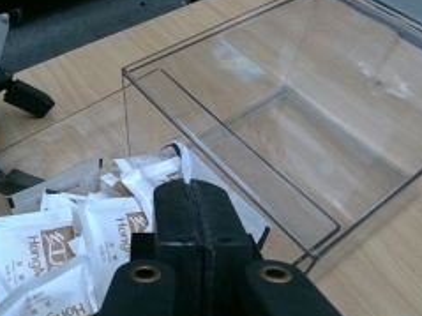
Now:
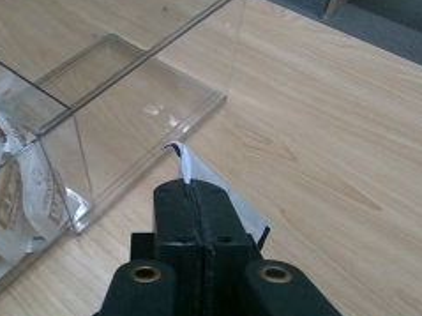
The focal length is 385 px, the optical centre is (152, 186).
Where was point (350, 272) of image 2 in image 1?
out of view
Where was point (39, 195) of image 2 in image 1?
hidden
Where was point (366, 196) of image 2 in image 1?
out of view
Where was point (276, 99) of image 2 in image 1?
out of view
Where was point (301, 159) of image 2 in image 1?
out of view
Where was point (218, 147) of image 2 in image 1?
[414, 248]
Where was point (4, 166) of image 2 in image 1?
hidden
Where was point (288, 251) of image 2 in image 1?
out of view
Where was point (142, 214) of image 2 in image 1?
hidden
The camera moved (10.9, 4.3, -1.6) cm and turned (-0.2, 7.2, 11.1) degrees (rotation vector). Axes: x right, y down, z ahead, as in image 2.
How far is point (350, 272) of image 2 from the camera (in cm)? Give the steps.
In image 1: out of view, so can't triangulate
Depth ≈ 26.0 cm
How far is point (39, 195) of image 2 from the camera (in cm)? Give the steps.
In image 1: hidden, so can't triangulate
Depth ≈ 24.7 cm
